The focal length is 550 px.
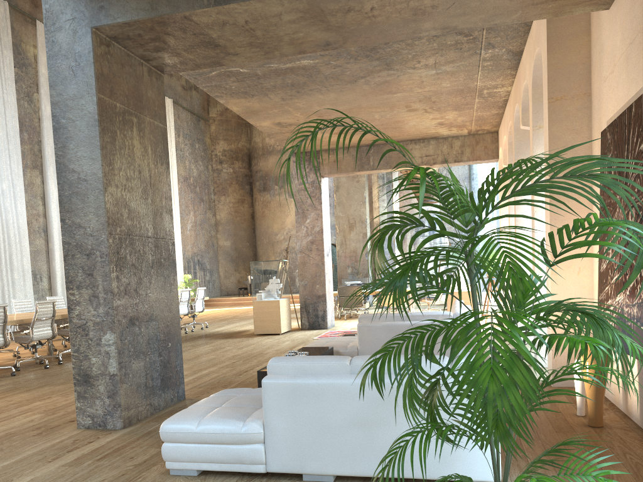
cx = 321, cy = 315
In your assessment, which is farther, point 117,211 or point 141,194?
point 141,194

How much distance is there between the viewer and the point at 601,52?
15.7 ft

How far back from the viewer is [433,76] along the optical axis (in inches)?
299

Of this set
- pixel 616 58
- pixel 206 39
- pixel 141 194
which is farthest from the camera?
pixel 141 194

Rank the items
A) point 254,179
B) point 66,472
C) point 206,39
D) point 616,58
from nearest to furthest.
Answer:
point 66,472
point 616,58
point 206,39
point 254,179

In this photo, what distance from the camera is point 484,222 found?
207 centimetres

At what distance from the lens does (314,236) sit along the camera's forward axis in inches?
471

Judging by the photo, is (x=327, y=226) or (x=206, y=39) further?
(x=327, y=226)

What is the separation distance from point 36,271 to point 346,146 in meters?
9.57

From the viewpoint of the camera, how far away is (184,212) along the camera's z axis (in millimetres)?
23887

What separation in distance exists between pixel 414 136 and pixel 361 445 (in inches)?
356

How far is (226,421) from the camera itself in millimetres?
3374

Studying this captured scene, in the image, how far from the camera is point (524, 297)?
2.16 m

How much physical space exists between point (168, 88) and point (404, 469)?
23303mm

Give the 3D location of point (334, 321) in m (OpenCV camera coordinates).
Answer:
(0.30, 0.14, 12.73)

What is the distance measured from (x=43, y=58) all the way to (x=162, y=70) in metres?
13.1

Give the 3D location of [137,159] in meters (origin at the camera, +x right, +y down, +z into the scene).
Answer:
(-1.66, -1.40, 4.96)

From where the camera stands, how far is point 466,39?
6.39 metres

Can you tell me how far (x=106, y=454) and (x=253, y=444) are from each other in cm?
132

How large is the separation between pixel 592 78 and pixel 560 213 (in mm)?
1239

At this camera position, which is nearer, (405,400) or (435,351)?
(405,400)

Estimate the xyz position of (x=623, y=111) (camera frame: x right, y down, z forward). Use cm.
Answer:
(230, -156, 422)

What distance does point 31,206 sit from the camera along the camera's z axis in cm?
1525
